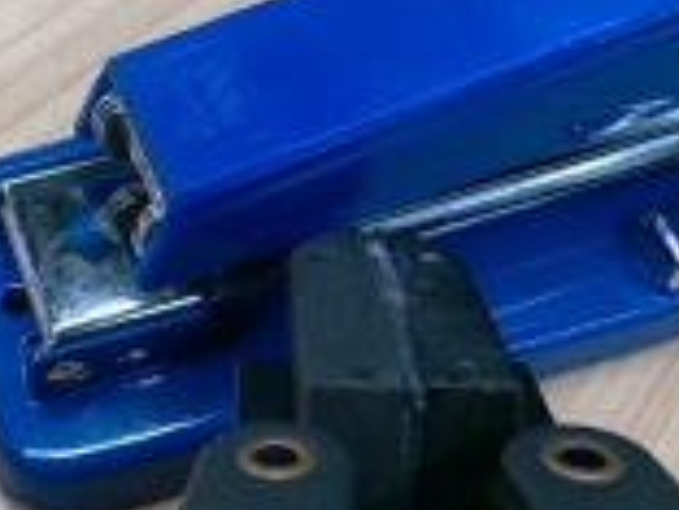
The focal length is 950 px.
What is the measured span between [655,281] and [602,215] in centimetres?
1.1

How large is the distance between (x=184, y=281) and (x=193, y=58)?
0.94 inches

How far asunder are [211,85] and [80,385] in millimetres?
36

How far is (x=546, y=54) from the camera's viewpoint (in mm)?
99

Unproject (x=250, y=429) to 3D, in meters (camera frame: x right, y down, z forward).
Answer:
(-0.006, 0.012, 0.063)

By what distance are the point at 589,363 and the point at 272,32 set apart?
0.060 meters

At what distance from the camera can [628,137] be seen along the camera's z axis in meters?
0.122

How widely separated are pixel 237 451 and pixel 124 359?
0.046m

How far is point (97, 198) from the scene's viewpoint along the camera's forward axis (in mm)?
110

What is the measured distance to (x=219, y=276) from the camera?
0.103m

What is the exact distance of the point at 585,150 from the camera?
0.120 m

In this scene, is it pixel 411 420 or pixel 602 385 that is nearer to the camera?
pixel 411 420

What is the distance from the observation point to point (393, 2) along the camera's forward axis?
0.104 m

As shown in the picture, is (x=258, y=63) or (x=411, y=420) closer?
(x=411, y=420)

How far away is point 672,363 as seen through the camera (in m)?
0.130

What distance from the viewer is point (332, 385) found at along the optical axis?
0.065m

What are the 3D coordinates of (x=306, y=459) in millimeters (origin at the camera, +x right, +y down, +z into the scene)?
(-2, 14, 62)

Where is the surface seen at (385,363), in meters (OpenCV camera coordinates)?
(0.003, 0.008, 0.068)

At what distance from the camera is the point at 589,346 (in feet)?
0.400

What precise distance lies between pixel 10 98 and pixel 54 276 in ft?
0.170

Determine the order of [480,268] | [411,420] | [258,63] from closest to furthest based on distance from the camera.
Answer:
[411,420] → [258,63] → [480,268]

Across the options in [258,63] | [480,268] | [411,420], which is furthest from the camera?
[480,268]
